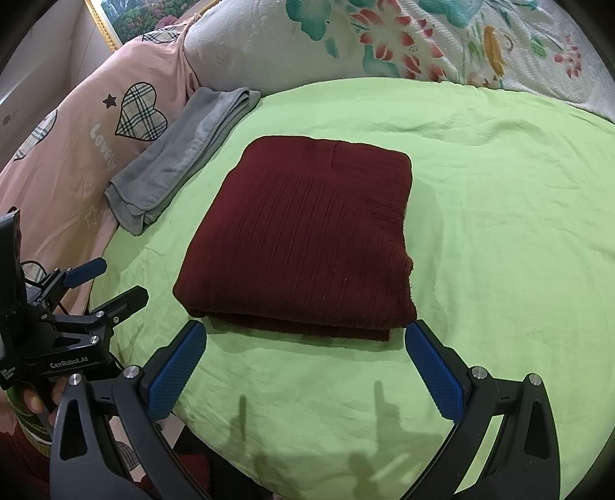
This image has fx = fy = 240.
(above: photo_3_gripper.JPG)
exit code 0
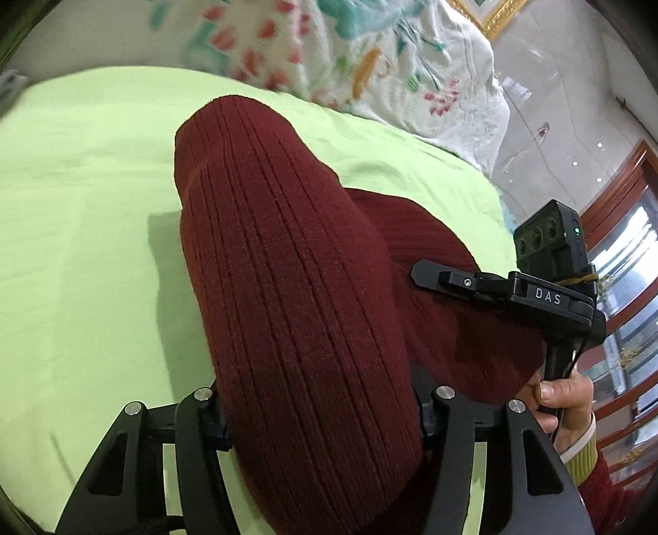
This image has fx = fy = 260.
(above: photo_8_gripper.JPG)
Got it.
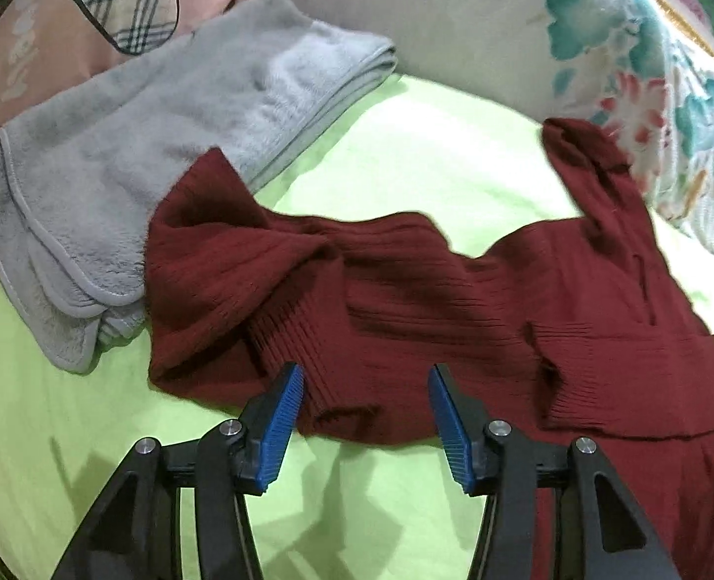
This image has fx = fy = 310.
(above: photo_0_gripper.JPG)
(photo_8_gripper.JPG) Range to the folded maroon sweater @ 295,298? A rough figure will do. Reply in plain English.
It's about 0.07 m away.

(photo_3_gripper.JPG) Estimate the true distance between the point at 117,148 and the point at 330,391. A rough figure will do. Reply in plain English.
I get 0.75 m.

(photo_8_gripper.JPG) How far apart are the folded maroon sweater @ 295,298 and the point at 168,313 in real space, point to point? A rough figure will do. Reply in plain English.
roughly 0.11 m

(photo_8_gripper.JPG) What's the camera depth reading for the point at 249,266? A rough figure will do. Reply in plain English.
0.08 m or so.

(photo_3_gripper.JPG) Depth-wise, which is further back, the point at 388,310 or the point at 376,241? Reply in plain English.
Probably the point at 376,241.

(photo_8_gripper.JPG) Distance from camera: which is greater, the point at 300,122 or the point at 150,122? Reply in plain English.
The more distant is the point at 300,122.

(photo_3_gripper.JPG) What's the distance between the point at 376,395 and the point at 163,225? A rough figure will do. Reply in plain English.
I'd say 0.48 m.

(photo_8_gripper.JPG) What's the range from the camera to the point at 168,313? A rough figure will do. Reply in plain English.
The depth is 0.13 m.

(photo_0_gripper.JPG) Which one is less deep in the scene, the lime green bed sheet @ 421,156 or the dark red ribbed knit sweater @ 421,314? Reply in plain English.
The dark red ribbed knit sweater, by the look of it.

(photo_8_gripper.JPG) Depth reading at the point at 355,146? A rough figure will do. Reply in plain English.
It's roughly 0.37 m from the lens.

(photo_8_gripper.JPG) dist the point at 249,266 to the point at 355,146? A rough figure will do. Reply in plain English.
About 0.36 m, straight-line.

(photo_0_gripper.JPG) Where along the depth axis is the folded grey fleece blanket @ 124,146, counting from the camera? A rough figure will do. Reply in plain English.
0.17 m or so.

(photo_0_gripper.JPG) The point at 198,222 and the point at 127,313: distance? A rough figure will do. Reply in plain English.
Straight line: 0.08 m.

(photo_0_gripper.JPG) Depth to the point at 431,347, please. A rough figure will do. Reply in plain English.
Depth: 0.17 m.

